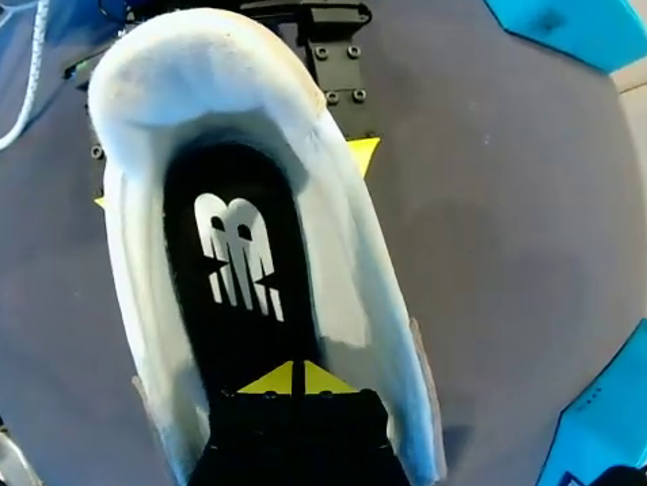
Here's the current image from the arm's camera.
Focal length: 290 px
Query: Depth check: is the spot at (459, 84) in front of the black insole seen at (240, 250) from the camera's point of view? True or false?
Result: false
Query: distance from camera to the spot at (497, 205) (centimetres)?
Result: 17.6 centimetres
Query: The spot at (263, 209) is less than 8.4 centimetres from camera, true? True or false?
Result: false
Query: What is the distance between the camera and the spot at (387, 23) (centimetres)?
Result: 16.6 centimetres
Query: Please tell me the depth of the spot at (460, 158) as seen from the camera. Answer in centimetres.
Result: 17.1 centimetres
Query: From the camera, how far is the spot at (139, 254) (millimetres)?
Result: 70 millimetres
